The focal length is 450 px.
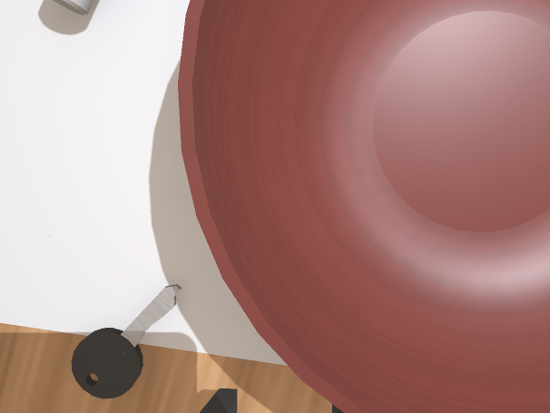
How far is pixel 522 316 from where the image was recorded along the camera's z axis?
0.13 metres

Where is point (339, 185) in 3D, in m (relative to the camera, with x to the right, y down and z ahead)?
(0.019, -0.006, 0.133)

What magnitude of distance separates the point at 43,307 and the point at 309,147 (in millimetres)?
98

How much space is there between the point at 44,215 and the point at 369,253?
0.332 ft

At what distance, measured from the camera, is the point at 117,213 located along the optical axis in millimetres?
140

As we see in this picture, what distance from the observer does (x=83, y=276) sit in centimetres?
14.1

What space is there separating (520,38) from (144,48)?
0.11 meters

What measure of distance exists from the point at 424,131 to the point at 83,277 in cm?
11.4

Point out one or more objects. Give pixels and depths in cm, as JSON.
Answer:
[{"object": "key", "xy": [118, 350], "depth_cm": 13.9}, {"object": "bowl", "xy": [386, 188], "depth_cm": 13.4}]

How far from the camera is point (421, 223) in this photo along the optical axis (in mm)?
134

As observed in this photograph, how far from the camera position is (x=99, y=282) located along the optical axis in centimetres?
14.1

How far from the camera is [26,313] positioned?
0.14 m

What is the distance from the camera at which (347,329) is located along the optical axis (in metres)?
0.12

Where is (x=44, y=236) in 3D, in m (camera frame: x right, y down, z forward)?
(-0.073, 0.009, 0.141)

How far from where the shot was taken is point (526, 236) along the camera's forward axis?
13.4 cm
